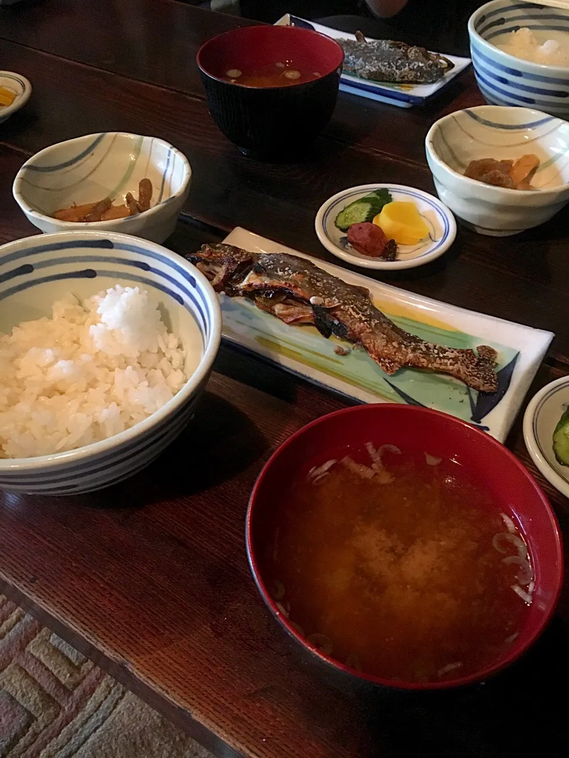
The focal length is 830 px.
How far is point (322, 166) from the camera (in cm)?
64.1
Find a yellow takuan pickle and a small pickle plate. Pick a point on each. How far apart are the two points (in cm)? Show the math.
Yellow takuan pickle: pixel (402, 222), depth ≈ 57.1 cm
Small pickle plate: pixel (403, 251), depth ≈ 57.0 cm
Gap across the image ≈ 2.0 cm
Depth gap = 57.1 − 57.0 = 0.1 cm
Total distance = √(gap across the image² + depth gap²) = √(2.0² + 0.1²) = 2.0 cm
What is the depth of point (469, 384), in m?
0.47
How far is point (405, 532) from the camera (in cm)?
39.3
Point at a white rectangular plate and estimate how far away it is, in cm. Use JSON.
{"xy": [409, 317], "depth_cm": 51.5}
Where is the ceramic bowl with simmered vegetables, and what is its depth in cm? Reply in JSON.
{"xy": [105, 185], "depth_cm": 58.9}
